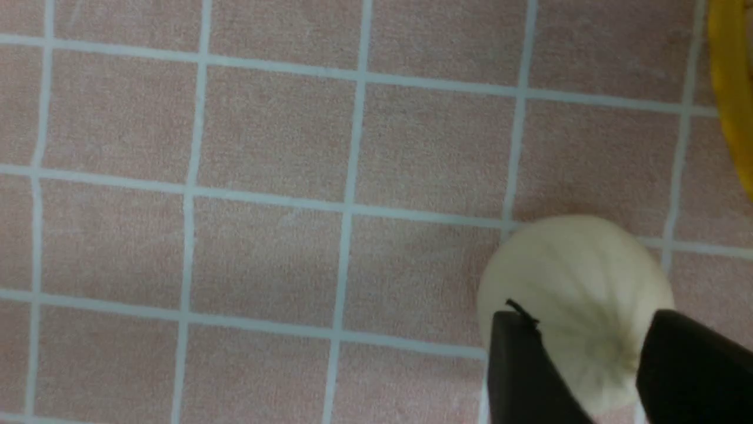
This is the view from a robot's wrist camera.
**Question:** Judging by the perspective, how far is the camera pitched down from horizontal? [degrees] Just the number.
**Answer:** 86

